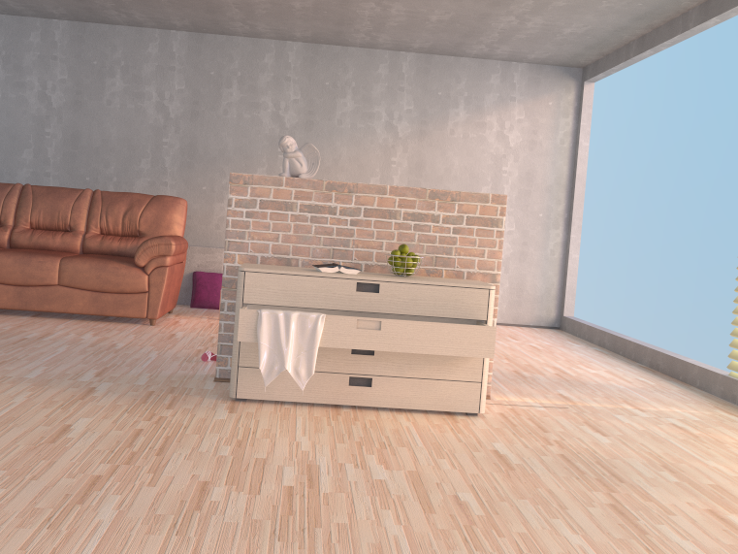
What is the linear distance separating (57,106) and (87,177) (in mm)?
686

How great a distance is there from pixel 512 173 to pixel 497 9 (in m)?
2.17

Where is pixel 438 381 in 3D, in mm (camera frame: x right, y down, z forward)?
(321, 482, 3970)

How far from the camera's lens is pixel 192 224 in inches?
311

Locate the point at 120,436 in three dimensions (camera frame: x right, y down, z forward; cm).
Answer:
(-92, 59, 318)

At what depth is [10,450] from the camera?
2.89 m

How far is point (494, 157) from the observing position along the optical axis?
317 inches

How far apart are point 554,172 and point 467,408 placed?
4.61 m

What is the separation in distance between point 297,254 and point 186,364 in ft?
3.22

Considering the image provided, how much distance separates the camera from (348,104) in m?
7.92

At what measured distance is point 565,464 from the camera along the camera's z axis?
3289mm

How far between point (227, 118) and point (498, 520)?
5.94 m

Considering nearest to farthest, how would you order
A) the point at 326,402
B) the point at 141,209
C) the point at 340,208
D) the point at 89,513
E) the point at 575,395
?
the point at 89,513, the point at 326,402, the point at 340,208, the point at 575,395, the point at 141,209

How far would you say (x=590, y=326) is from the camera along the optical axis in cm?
737

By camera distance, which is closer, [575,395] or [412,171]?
[575,395]

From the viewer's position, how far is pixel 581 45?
280 inches

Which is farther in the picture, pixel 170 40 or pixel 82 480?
pixel 170 40

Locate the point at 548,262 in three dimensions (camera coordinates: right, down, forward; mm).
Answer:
(1701, -139, 8168)

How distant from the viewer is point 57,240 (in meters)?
6.68

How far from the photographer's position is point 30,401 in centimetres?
361

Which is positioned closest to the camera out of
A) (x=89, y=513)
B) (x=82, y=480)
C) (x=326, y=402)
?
(x=89, y=513)

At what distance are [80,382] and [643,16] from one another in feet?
14.9

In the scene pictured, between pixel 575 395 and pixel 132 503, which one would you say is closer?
pixel 132 503
